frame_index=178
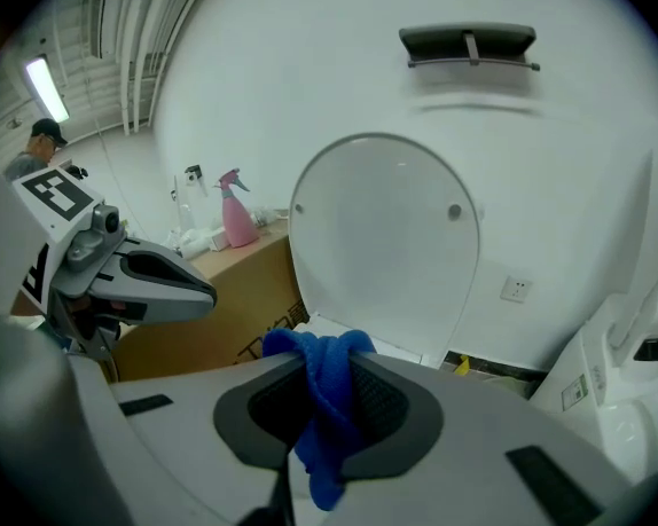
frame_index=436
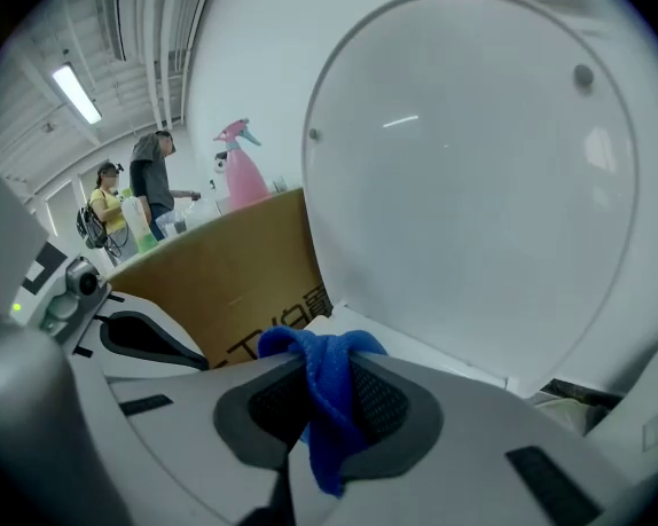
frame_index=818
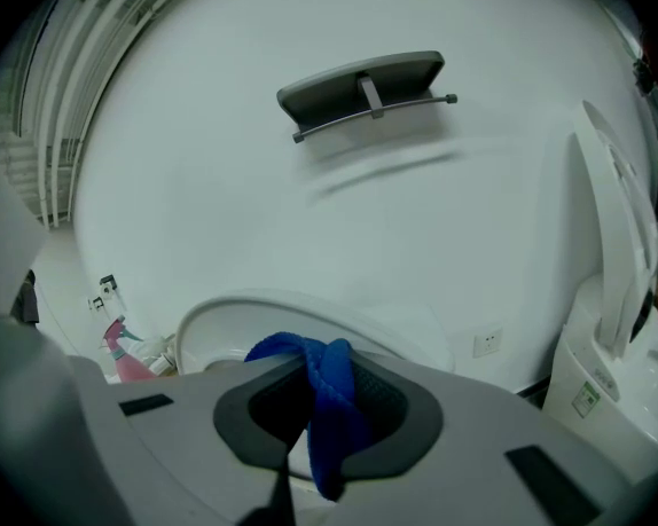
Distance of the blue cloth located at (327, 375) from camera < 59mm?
No

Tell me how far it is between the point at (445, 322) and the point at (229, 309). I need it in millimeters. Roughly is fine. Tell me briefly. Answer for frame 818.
Just about 440mm.

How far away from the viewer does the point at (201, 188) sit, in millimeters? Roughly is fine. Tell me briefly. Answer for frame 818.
396mm, roughly.

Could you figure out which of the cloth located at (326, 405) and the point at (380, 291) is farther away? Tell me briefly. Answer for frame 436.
The point at (380, 291) is deeper.

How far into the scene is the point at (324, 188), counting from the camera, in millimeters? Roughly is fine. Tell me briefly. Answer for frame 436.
It's about 236mm away.

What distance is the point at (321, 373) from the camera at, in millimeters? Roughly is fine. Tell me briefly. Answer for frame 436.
The point at (321, 373) sits about 82mm away.

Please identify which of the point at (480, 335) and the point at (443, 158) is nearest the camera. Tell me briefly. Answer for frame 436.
Closer: the point at (443, 158)

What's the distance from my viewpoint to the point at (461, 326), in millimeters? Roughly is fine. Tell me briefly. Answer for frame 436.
About 157mm from the camera.

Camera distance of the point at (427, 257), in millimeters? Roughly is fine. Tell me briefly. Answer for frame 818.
It's about 330mm away.

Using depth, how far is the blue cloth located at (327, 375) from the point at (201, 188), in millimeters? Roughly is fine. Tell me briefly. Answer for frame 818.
Roughly 540mm.

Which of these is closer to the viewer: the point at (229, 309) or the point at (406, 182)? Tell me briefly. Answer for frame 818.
The point at (229, 309) is the nearer one.

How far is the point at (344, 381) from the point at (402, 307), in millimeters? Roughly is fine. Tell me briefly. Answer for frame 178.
About 236mm.

